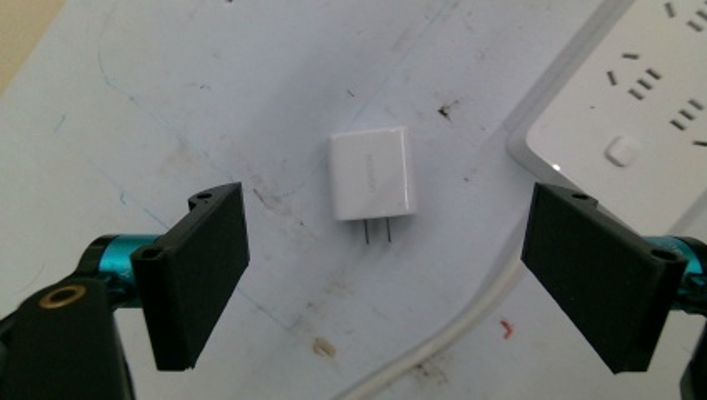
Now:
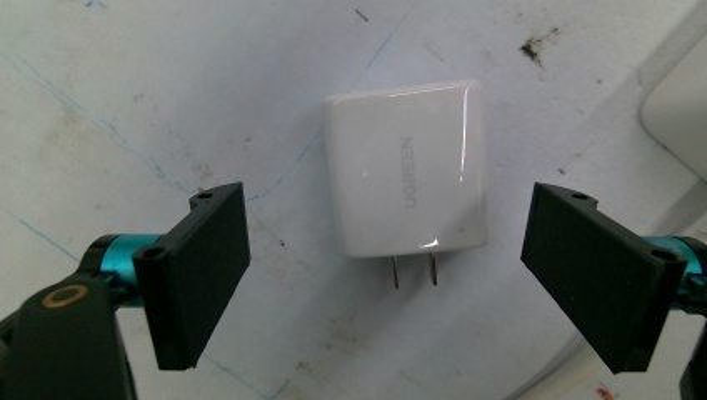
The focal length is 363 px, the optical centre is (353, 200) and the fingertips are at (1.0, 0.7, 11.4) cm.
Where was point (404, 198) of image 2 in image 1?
[368, 187]
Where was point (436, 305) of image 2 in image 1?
[394, 263]
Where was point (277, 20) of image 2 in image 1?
[303, 95]
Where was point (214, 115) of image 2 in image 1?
[265, 147]
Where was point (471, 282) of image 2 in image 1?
[415, 248]
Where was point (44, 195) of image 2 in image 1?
[160, 194]
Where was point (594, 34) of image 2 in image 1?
[477, 103]
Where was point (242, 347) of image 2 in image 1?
[272, 292]
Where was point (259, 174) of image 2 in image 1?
[289, 180]
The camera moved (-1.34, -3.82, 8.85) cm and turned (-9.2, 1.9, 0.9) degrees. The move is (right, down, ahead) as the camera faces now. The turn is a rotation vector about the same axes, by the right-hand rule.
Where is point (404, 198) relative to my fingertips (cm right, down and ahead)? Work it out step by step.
Same point in image 1: (368, 187)
Lens distortion: small
Corrected for the turn = (368, 187) rotated by (9.2, -1.9, -0.9) degrees = (355, 128)
Shift in y = 128 − 198 = -70 px
Pixels from centre = 128 − 200 = -72 px
Depth = (focal length × move down − pixels from centre × move ahead) ÷ shift = (363 × (-3.82) − (-72) × 8.85) ÷ (-70) = (-1386.66 − (-637.2)) ÷ (-70) = -749.46 ÷ (-70) = 10.7 cm
Right of the camera = (x − centre x) × depth ÷ focal length = (404 − 353) × 10.7 ÷ 363 = 1.5 cm
Down from the camera = (y − centre y) × depth ÷ focal length = (198 − 200) × 10.7 ÷ 363 = -0.1 cm
From the fingertips = (right, down, depth) − fingertips = (1.5, -0.1, 10.7) − (1.0, 0.7, 11.4) = (0.5, -0.8, -0.7) cm
Is that point where the fingertips would close? yes
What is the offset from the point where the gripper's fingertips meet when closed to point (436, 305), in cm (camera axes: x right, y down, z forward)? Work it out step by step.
Same point in image 1: (394, 263)
Lens distortion: small
Corrected for the turn = (394, 263) rotated by (9.2, -1.9, -0.9) degrees = (382, 203)
Shift in y = 203 − 305 = -102 px
Pixels from centre = 203 − 200 = 3 px
Depth = (focal length × move down − pixels from centre × move ahead) ÷ shift = (363 × (-3.82) − 3 × 8.85) ÷ (-102) = (-1386.66 − 26.55) ÷ (-102) = -1413.21 ÷ (-102) = 13.9 cm
Right of the camera = (x − centre x) × depth ÷ focal length = (436 − 353) × 13.9 ÷ 363 = 3.2 cm
Down from the camera = (y − centre y) × depth ÷ focal length = (305 − 200) × 13.9 ÷ 363 = 4.0 cm
From the fingertips = (right, down, depth) − fingertips = (3.2, 4.0, 13.9) − (1.0, 0.7, 11.4) = (2.2, 3.3, 2.5) cm
Is that point where the fingertips would close? no
